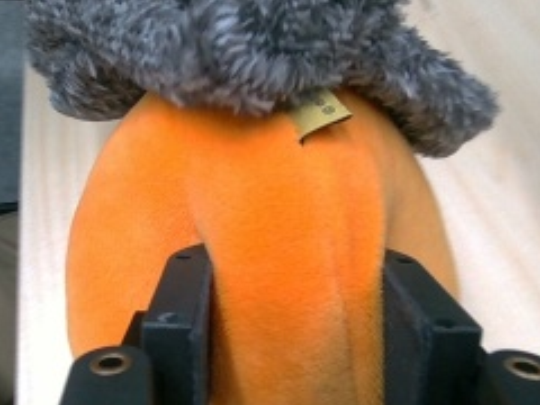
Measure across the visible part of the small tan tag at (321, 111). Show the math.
Actual size ~ 1.0 cm
Edge pixels: (295, 126), (340, 101)
Apparent size = sqrt((340 - 295)**2 + (126 - 101)**2) = 51 px
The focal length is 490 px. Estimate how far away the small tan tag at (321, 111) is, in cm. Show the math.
Distance = focal length * actual size / apparent size = 490 * 1.0 / 51 = 9.6 cm
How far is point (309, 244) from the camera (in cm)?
8.8
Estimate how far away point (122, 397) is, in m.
0.06
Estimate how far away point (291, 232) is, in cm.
8.9
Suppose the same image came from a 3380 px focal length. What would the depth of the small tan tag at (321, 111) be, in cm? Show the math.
Distance = focal length * actual size / apparent size = 3380 * 1.0 / 51 = 66.3 cm
